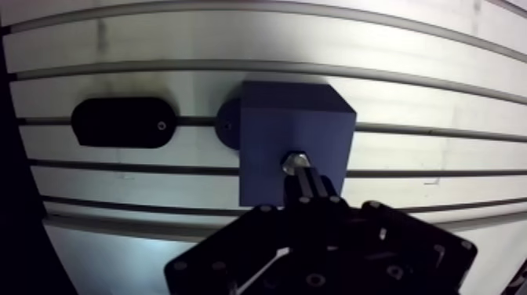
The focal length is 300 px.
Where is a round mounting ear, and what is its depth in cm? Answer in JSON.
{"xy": [227, 128], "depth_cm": 25.2}
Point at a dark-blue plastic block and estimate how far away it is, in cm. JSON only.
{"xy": [267, 125], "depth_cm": 18.7}
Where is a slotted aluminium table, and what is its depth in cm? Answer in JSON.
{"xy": [439, 102], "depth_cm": 25.1}
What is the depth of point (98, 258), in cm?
32.4
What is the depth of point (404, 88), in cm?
24.6
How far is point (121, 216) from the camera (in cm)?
31.0
